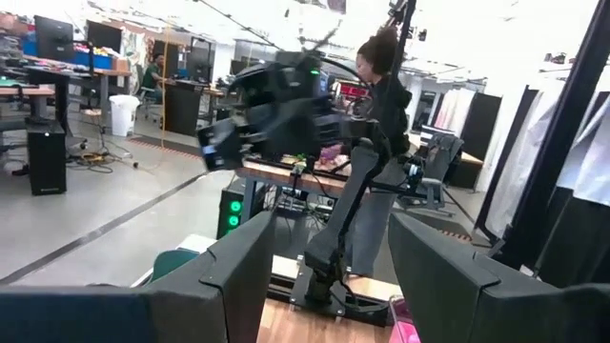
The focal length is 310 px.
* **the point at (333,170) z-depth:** 76in
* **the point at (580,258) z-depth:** 91in
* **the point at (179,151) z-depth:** 194in
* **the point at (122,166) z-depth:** 150in
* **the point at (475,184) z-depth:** 179in
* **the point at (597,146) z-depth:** 97in
